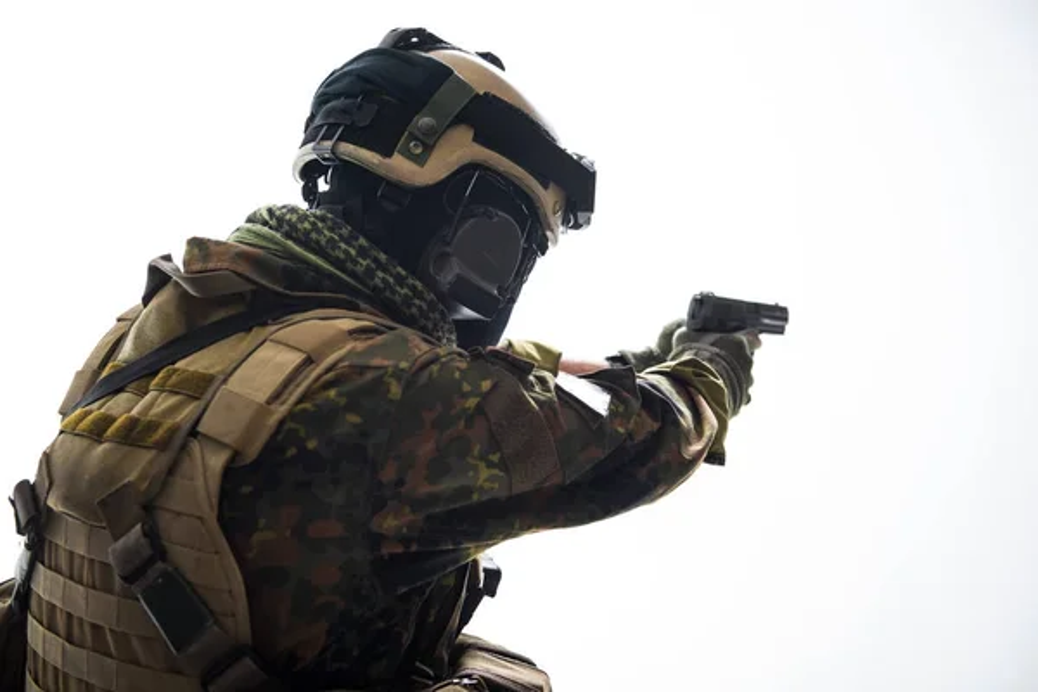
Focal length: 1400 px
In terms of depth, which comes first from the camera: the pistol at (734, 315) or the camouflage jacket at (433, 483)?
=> camouflage jacket
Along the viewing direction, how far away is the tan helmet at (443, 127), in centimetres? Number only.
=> 150.1
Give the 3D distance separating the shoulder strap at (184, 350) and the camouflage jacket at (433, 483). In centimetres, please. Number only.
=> 27.8
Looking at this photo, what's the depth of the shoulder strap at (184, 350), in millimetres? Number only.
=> 1327
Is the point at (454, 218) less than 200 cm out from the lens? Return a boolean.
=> True
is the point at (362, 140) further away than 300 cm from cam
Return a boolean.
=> False
